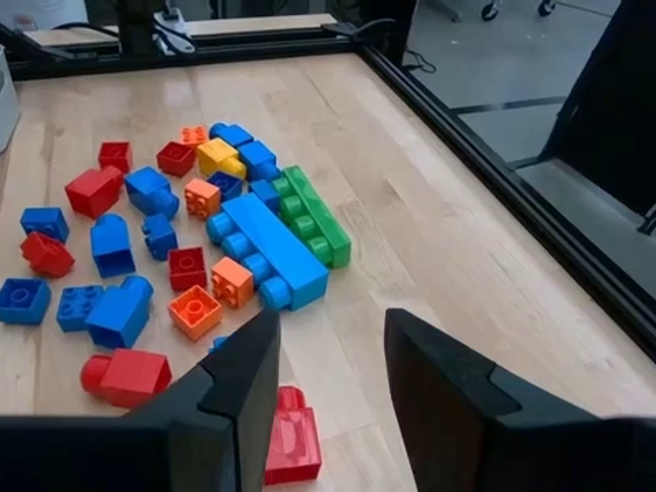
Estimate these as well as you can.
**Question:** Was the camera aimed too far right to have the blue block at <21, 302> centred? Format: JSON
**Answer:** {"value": "yes"}

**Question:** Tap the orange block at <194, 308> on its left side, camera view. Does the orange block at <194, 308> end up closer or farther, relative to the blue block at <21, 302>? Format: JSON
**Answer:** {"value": "farther"}

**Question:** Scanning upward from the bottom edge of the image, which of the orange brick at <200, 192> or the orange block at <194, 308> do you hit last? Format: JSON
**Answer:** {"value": "the orange brick"}

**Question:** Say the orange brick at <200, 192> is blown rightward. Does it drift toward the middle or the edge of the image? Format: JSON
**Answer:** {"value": "the middle"}

